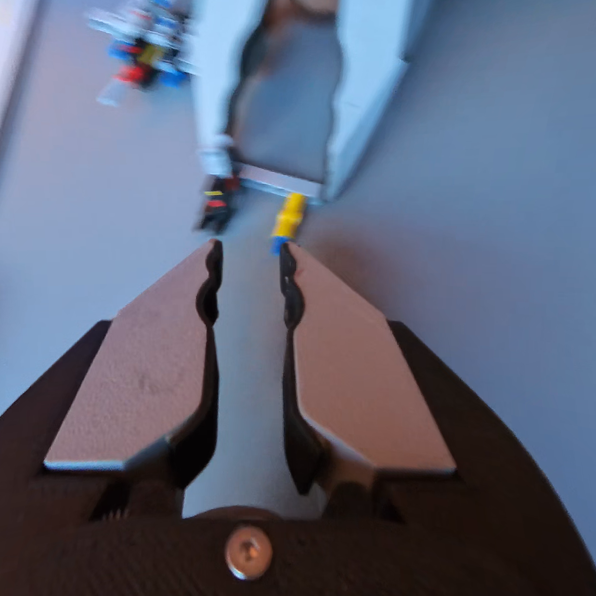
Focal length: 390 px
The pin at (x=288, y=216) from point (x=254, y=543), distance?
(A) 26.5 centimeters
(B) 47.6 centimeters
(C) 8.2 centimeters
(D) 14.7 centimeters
D
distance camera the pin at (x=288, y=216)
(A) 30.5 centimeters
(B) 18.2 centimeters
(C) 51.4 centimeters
B
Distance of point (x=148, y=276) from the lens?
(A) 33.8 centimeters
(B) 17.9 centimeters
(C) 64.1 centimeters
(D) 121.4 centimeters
B
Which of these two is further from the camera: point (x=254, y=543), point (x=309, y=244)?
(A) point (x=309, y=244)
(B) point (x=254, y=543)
A
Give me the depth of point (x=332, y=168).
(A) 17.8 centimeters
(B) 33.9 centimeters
A
